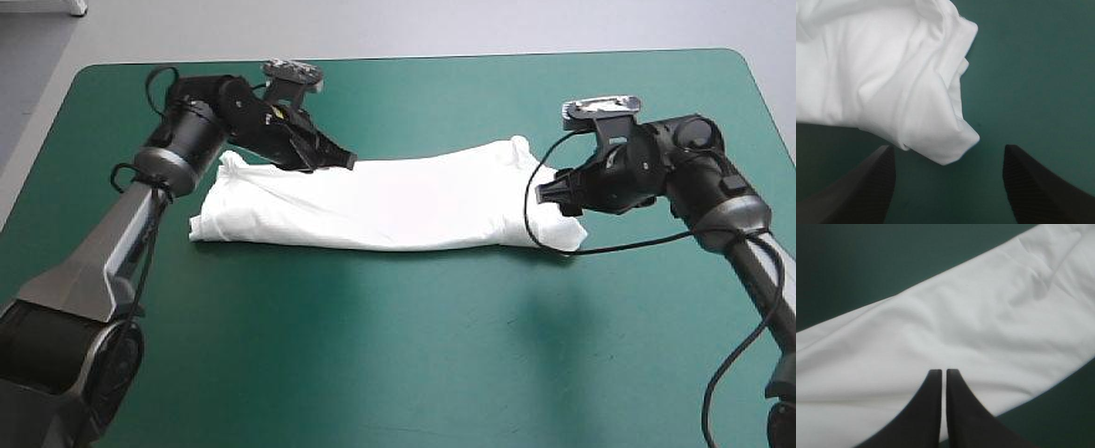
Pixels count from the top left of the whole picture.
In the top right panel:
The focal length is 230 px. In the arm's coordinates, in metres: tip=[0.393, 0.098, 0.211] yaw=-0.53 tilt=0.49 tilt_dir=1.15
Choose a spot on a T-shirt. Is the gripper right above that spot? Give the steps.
T-shirt: at (880, 70)
Going straight down, the gripper lands at: (952, 146)
Error right in the picture: about -0.077 m
Error up in the picture: about 0.079 m
Picture right, in the arm's axes = (cos(yaw), sin(yaw)) = (cos(-0.53), sin(-0.53)) = (0.863, -0.506)
Picture up, in the arm's axes = (-sin(yaw), cos(yaw)) = (0.506, 0.863)
Move = error right * picture right + error up * picture up = -0.077 * (0.863, -0.506) + 0.079 * (0.506, 0.863) = (-0.026, 0.107) m
New position = tip + move = (0.393, 0.098) + (-0.026, 0.107) = (0.367, 0.205) m
Distance to move = sqrt((-0.026)^2 + 0.107^2) = 0.110 m
Lined up (within 0.02 m)? 0.110 >= 0.02, so no
